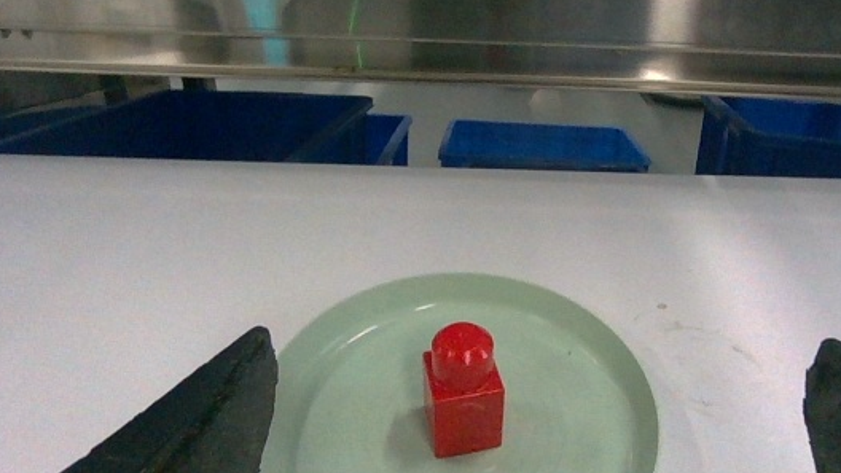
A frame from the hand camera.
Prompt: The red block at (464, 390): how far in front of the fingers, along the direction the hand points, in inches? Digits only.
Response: 4.8

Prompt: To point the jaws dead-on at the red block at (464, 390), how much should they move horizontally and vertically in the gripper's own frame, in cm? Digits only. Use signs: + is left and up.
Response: 1.9, -13.4

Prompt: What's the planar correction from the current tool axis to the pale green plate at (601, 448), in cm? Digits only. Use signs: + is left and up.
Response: -4.3, -17.4

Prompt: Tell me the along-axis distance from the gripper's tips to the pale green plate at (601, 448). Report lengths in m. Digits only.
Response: 0.125

